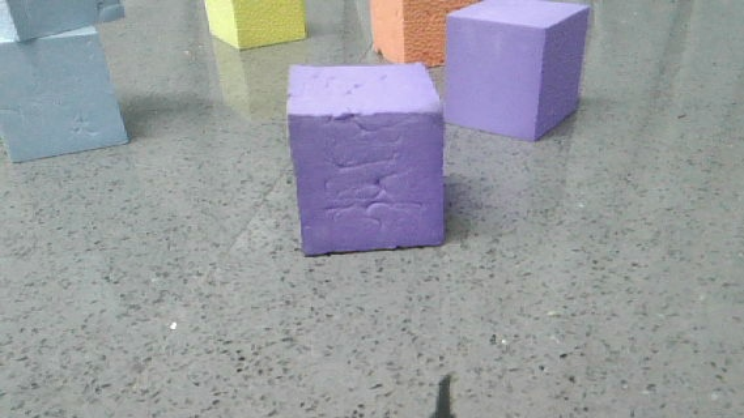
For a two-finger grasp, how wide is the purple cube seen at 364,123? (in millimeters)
57 millimeters.

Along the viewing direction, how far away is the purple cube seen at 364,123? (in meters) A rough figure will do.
0.24 meters.

